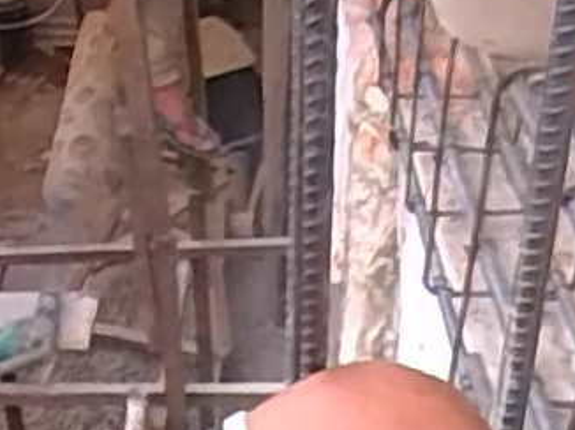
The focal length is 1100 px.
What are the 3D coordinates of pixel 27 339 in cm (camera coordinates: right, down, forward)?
(-63.9, 30.6, 266.7)

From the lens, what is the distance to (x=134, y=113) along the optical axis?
2114 millimetres

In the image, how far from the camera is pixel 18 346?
2.66m

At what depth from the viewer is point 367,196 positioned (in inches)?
65.48

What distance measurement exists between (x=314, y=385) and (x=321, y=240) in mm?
71

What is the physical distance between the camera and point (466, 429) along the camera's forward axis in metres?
0.49

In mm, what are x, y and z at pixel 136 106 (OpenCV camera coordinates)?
(-297, -213, 2134)

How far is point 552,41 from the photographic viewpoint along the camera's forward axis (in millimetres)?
779

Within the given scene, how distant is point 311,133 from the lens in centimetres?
46.3

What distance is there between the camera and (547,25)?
2.526 feet

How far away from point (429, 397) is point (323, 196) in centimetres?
10.0

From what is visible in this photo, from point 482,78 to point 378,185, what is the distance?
0.24 metres

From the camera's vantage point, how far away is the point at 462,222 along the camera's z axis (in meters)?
1.21

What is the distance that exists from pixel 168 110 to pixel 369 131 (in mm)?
985

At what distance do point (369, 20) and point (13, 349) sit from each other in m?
1.47

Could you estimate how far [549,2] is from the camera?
74.9cm

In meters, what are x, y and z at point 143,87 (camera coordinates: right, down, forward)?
(-0.281, -0.250, 2.116)

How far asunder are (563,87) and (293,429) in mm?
419
